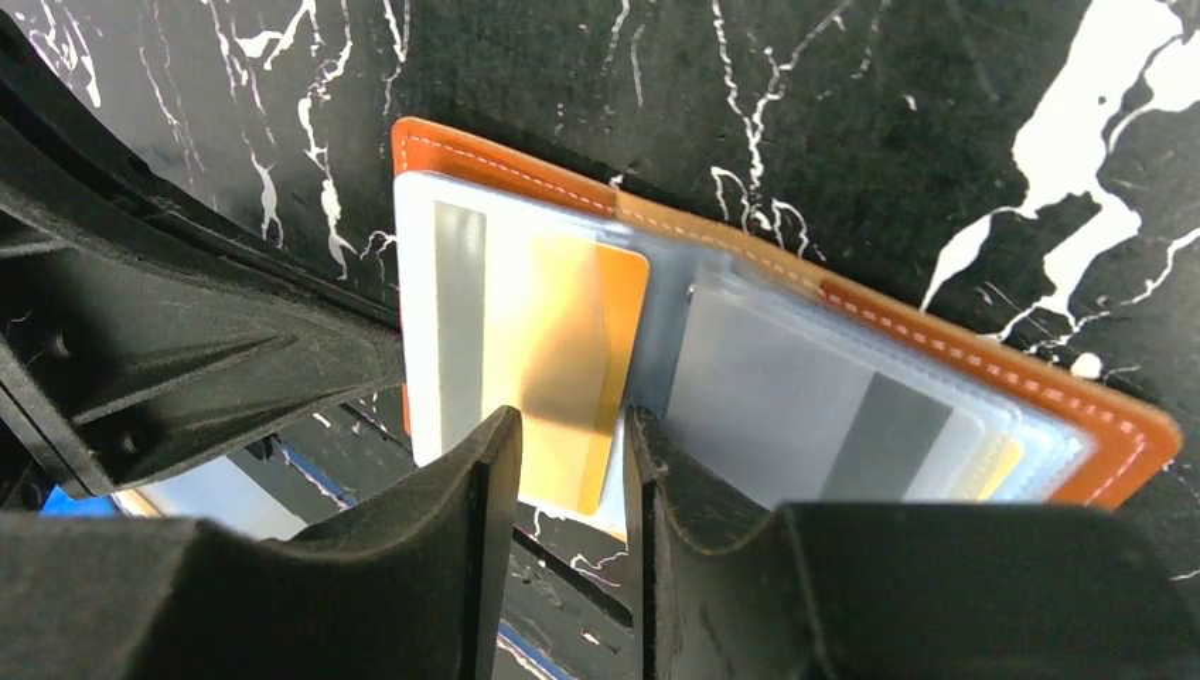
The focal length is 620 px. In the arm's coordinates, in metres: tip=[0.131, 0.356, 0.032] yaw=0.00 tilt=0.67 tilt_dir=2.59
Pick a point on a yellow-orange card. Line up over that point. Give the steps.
Yellow-orange card: at (563, 282)
Where the gripper would land: (574, 413)
Error right in the image ≈ -0.001 m
Error up in the image ≈ 0.036 m
Image right, in the arm's axes = (cos(yaw), sin(yaw)) = (cos(0.00), sin(0.00)) = (1.000, 0.000)
Image up, in the arm's axes = (-sin(yaw), cos(yaw)) = (0.000, 1.000)
Move = error right * image right + error up * image up = -0.001 * (1.000, 0.000) + 0.036 * (0.000, 1.000) = (-0.001, 0.036) m
Target = tip + move = (0.131, 0.356) + (-0.001, 0.036) = (0.130, 0.392) m
Length of the move = sqrt((-0.001)^2 + 0.036^2) = 0.036 m
Already lined up (within 0.02 m)? 0.036 >= 0.02, so no
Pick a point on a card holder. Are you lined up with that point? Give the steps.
Card holder: at (1006, 431)
Where the gripper would land: (574, 413)
Error right in the image ≈ 0.085 m
Error up in the image ≈ 0.026 m, after correcting for the viewing angle (in raw pixels, the point is below the landing spot)
Image right, in the arm's axes = (cos(yaw), sin(yaw)) = (cos(0.00), sin(0.00)) = (1.000, 0.000)
Image up, in the arm's axes = (-sin(yaw), cos(yaw)) = (0.000, 1.000)
Move = error right * image right + error up * image up = 0.085 * (1.000, 0.000) + 0.026 * (0.000, 1.000) = (0.085, 0.026) m
Target = tip + move = (0.131, 0.356) + (0.085, 0.026) = (0.216, 0.382) m
Length of the move = sqrt(0.085^2 + 0.026^2) = 0.089 m
Lined up (within 0.02 m)? 0.089 >= 0.02, so no
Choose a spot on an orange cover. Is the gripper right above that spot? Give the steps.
Orange cover: at (1135, 431)
Where the gripper would land: (574, 413)
Error right in the image ≈ 0.101 m
Error up in the image ≈ 0.031 m, after correcting for the viewing angle (in raw pixels, the point is below the landing spot)
Image right, in the arm's axes = (cos(yaw), sin(yaw)) = (cos(0.00), sin(0.00)) = (1.000, 0.000)
Image up, in the arm's axes = (-sin(yaw), cos(yaw)) = (0.000, 1.000)
Move = error right * image right + error up * image up = 0.101 * (1.000, 0.000) + 0.031 * (0.000, 1.000) = (0.101, 0.031) m
Target = tip + move = (0.131, 0.356) + (0.101, 0.031) = (0.232, 0.387) m
Length of the move = sqrt(0.101^2 + 0.031^2) = 0.106 m
Lined up (within 0.02 m)? 0.106 >= 0.02, so no
